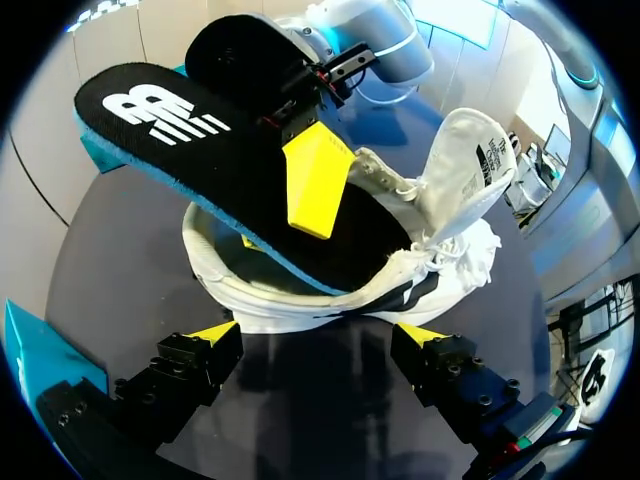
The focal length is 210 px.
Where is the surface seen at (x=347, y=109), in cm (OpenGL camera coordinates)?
(6.6, 30.3, -40.0)

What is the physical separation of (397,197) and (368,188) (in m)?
0.02

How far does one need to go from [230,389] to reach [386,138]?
432 mm

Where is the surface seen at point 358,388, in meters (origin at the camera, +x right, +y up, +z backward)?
(0.036, -0.127, -0.153)

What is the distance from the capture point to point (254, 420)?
0.13 metres

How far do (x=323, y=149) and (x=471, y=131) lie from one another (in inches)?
3.63

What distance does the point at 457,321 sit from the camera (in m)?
0.18

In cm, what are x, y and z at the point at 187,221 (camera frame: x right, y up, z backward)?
(-7.0, 1.3, -9.8)

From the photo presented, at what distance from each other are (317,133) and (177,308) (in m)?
0.21

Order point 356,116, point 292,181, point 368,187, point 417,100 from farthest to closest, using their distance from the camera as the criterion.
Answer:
point 417,100 → point 356,116 → point 368,187 → point 292,181

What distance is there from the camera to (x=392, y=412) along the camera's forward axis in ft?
0.46

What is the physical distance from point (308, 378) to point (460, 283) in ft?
0.50

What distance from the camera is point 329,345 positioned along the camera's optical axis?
0.17 meters

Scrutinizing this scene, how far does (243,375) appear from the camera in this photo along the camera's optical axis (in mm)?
155

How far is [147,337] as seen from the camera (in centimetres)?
15.9

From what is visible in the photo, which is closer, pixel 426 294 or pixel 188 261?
pixel 426 294

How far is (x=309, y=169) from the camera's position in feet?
0.23

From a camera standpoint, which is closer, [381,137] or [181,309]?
[181,309]

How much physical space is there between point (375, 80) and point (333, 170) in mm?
762

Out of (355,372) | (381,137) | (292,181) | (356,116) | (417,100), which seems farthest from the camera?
(417,100)

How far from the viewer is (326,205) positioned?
0.246 ft

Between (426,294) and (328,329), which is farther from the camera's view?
(328,329)

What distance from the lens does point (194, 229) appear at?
9.8 cm
